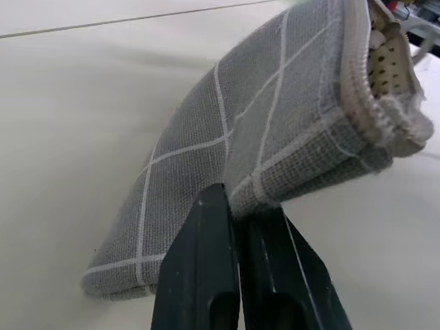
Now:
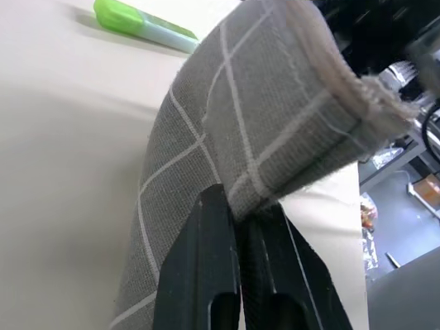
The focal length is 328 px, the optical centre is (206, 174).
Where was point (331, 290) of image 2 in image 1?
on the gripper
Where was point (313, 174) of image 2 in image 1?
on the gripper
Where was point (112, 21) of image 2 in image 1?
hidden
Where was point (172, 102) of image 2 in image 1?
moved
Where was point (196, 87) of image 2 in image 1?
moved
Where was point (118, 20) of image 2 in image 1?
hidden
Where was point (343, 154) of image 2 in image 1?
on the gripper
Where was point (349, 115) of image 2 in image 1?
on the gripper
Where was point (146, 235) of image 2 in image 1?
moved
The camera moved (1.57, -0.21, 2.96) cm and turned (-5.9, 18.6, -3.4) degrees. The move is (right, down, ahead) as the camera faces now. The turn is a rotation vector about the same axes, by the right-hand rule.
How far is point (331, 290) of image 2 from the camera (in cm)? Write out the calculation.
Same point in image 1: it moves with the camera, so can't triangulate
Depth by eye ≈ 6.2 cm
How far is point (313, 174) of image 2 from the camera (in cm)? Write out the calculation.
Same point in image 1: it moves with the camera, so can't triangulate
Depth by eye ≈ 6.6 cm
